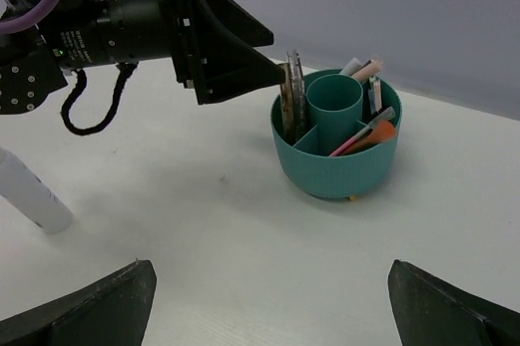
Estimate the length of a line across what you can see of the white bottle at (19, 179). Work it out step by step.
True size ≈ 4.3 cm
Endpoints: (4, 197), (29, 169)
Size in the image = √((29 − 4)² + (197 − 169)²) = 38 px
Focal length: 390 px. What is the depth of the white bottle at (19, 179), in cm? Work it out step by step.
Distance = focal length × true size ÷ size in the image = 390 × 4.3 ÷ 38 = 44.1 cm
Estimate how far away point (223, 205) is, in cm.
51.4
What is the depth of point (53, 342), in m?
0.083
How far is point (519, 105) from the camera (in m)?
0.542
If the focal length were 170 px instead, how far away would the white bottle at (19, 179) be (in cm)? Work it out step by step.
Distance = focal length × true size ÷ size in the image = 170 × 4.3 ÷ 38 = 19.2 cm
